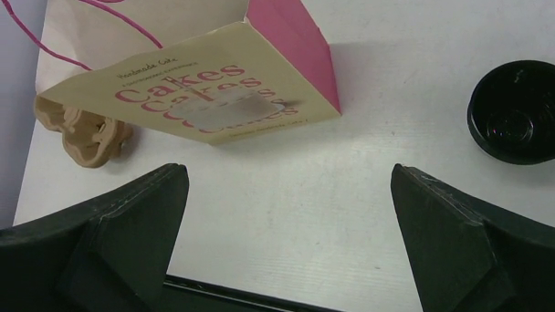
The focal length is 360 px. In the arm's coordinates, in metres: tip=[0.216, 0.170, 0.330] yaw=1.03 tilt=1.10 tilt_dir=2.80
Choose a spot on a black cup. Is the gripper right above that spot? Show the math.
Black cup: at (526, 106)
Going straight down, the gripper lands at: (383, 175)
Error right in the picture ~ 0.150 m
Error up in the picture ~ 0.063 m
Picture right, in the arm's axes = (cos(yaw), sin(yaw)) = (cos(1.03), sin(1.03)) = (0.515, 0.857)
Picture up, in the arm's axes = (-sin(yaw), cos(yaw)) = (-0.857, 0.515)
Move = error right * picture right + error up * picture up = 0.150 * (0.515, 0.857) + 0.063 * (-0.857, 0.515) = (0.023, 0.161) m
Goal = tip + move = (0.216, 0.170) + (0.023, 0.161) = (0.239, 0.331) m
Distance to move = sqrt(0.023**2 + 0.161**2) = 0.163 m
Lined up (within 0.02 m)? 0.163 >= 0.02, so no
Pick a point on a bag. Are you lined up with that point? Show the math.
Bag: at (240, 67)
Going straight down, the gripper lands at: (383, 175)
Error right in the picture ~ -0.090 m
Error up in the picture ~ 0.088 m
Picture right, in the arm's axes = (cos(yaw), sin(yaw)) = (cos(1.03), sin(1.03)) = (0.515, 0.857)
Picture up, in the arm's axes = (-sin(yaw), cos(yaw)) = (-0.857, 0.515)
Move = error right * picture right + error up * picture up = -0.090 * (0.515, 0.857) + 0.088 * (-0.857, 0.515) = (-0.122, -0.032) m
Goal = tip + move = (0.216, 0.170) + (-0.122, -0.032) = (0.094, 0.138) m
Distance to move = sqrt((-0.122)**2 + (-0.032)**2) = 0.126 m
Lined up (within 0.02 m)? 0.126 >= 0.02, so no
